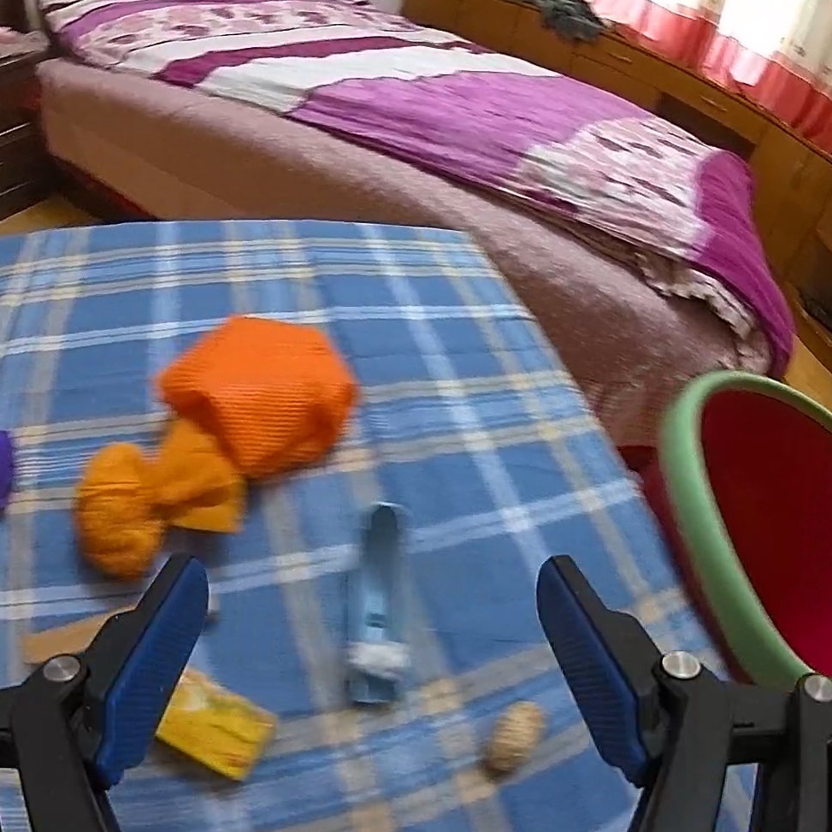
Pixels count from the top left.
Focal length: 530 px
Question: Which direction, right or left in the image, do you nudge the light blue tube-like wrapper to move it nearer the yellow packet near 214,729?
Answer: Left

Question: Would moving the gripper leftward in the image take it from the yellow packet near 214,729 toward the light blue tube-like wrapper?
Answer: No

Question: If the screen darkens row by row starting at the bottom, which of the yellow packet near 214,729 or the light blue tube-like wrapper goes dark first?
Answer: The yellow packet

